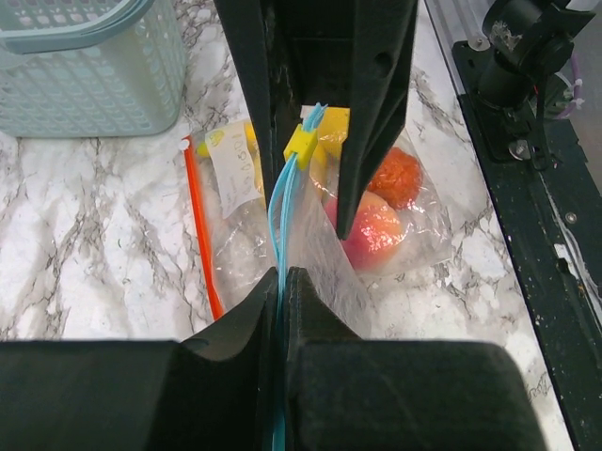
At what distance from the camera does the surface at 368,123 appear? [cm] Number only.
15.4
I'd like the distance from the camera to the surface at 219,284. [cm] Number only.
39.2
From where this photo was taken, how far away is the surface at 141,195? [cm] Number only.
43.5
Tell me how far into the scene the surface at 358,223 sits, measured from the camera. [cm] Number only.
34.2
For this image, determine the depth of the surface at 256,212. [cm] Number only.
39.2
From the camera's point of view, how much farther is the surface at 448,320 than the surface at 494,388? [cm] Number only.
34.2
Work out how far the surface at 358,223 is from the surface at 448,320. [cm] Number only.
14.1
